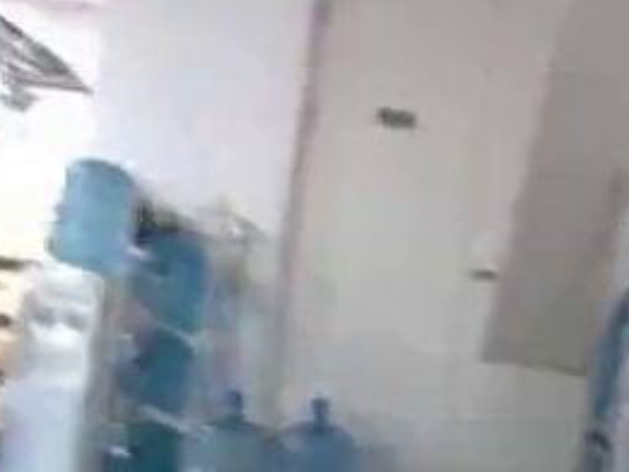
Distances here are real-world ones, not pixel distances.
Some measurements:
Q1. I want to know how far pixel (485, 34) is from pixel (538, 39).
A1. 20 cm

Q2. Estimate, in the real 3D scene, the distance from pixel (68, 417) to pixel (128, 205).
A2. 82 cm

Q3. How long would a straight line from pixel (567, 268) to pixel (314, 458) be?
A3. 159 cm

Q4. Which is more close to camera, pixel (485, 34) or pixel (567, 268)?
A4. pixel (567, 268)

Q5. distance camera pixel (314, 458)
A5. 264 cm

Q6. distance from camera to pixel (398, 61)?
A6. 298 cm

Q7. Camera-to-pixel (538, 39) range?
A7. 287 cm

